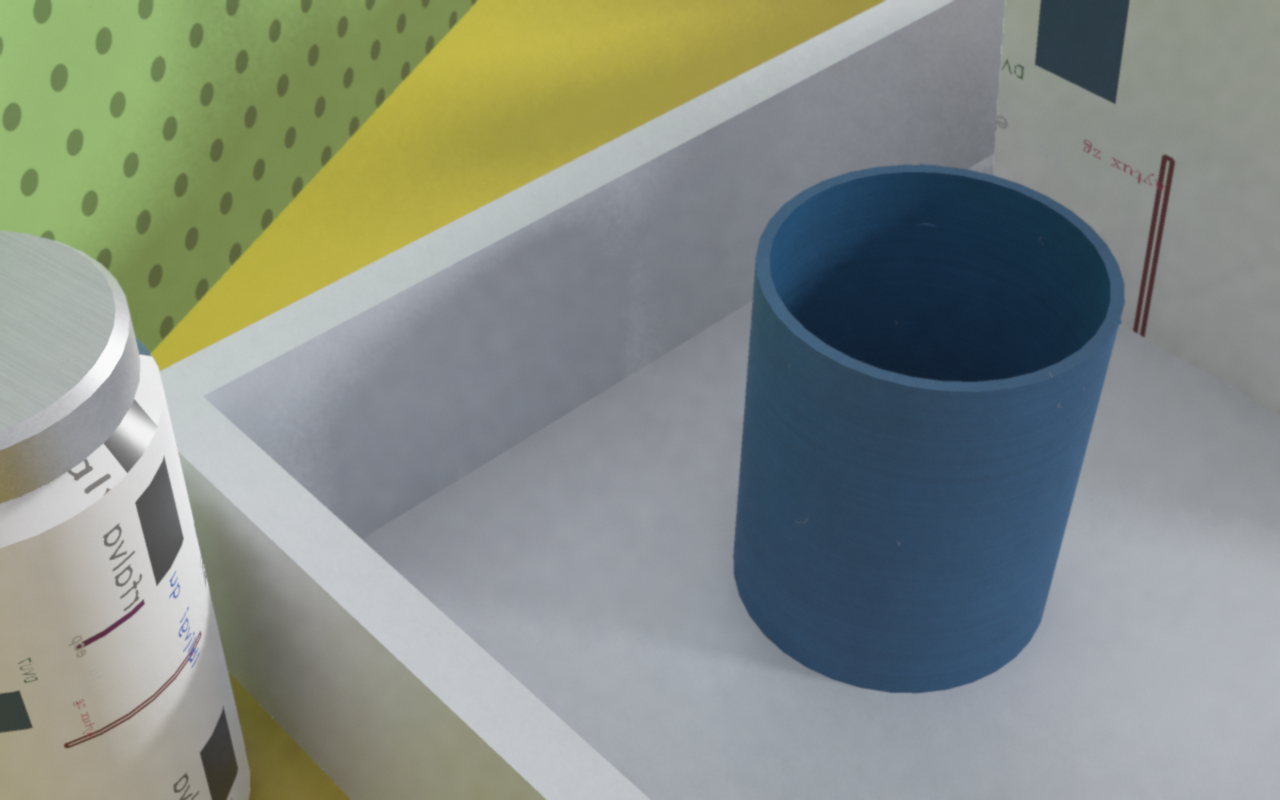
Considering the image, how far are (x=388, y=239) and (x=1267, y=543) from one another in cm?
27.9

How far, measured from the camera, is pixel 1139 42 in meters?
0.452

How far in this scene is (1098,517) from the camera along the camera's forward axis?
463mm

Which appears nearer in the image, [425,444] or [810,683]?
[810,683]

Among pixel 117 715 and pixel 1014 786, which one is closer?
pixel 117 715

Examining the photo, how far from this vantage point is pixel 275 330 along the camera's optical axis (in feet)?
1.323

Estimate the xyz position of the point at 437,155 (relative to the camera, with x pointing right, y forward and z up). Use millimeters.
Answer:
(-69, 588, 83)

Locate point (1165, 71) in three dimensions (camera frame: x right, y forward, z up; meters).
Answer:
(0.137, 0.451, 0.085)

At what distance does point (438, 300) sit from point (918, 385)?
0.130m

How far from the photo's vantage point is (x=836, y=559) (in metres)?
0.394

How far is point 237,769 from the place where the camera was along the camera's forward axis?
37.8 centimetres

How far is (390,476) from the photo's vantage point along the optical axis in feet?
1.469

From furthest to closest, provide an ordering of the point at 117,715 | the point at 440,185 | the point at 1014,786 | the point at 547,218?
1. the point at 440,185
2. the point at 547,218
3. the point at 1014,786
4. the point at 117,715

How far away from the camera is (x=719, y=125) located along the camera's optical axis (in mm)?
470

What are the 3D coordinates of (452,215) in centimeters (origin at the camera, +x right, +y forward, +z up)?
(-6.1, 56.3, 6.0)

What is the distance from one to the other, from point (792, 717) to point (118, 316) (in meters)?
0.191

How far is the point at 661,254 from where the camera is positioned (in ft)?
1.582

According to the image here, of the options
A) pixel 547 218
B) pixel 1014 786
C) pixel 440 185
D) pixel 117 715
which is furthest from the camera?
pixel 440 185

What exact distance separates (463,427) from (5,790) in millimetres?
164

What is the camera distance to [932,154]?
0.560 metres

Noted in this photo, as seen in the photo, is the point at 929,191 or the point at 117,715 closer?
the point at 117,715

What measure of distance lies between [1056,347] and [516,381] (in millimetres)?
142

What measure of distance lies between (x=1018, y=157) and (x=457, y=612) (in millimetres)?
216
